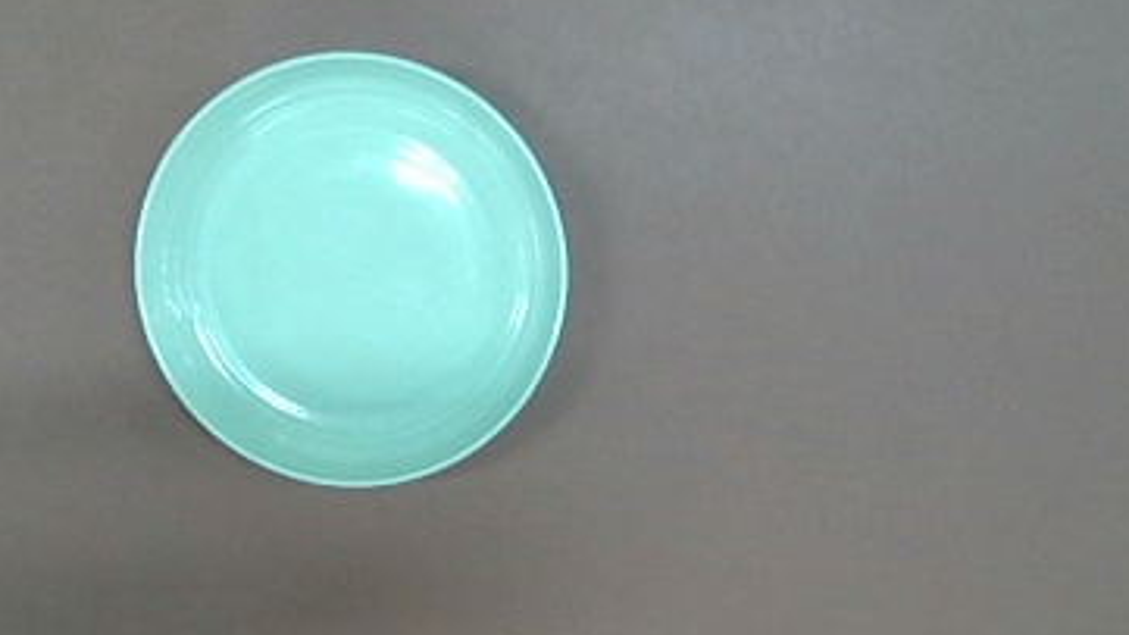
the mint plate @ x=351, y=270 measured width (cm): 20
the mint plate @ x=351, y=270 z distance from camera (cm): 58
